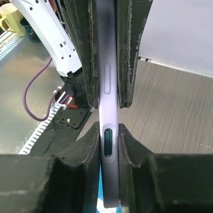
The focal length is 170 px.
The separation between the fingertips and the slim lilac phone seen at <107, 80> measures 5.6 cm.
